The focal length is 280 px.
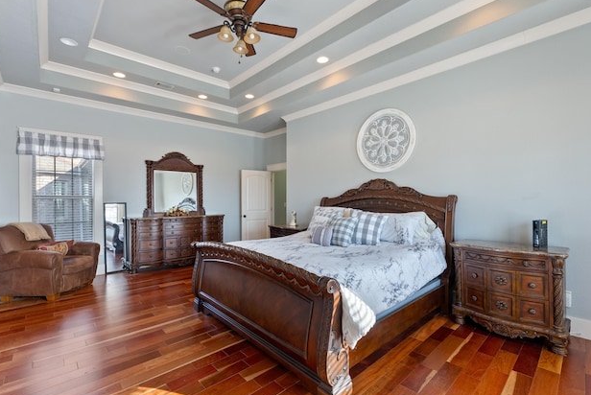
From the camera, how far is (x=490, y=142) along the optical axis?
308 cm

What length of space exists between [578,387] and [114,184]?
6.11 meters

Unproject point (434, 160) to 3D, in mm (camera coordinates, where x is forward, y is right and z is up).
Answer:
(3510, 1710, 456)

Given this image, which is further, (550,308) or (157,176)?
(157,176)

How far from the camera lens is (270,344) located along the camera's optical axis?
86.1 inches

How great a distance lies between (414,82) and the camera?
12.0ft

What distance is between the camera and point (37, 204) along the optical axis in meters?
4.30

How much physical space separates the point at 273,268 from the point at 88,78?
14.1 feet

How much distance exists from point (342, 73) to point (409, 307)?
3.00 meters

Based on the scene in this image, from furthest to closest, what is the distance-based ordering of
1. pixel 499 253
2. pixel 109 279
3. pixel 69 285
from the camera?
pixel 109 279
pixel 69 285
pixel 499 253

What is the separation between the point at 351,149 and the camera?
14.4 ft

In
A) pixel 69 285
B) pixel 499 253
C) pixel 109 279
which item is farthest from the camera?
pixel 109 279

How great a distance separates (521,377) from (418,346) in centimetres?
69

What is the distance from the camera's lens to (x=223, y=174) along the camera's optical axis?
6373 millimetres

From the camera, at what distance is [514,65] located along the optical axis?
2923mm

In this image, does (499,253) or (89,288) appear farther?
(89,288)

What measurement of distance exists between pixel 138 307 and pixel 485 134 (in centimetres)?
440

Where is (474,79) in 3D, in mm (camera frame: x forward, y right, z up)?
(3176, 1990, 1319)

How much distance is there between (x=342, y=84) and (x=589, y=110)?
99.9 inches

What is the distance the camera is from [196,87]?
4.79 meters

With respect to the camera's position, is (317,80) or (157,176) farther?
(157,176)

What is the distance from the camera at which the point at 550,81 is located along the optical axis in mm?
2736

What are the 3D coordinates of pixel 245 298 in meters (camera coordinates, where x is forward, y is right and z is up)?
(2.48, -0.45, -0.89)
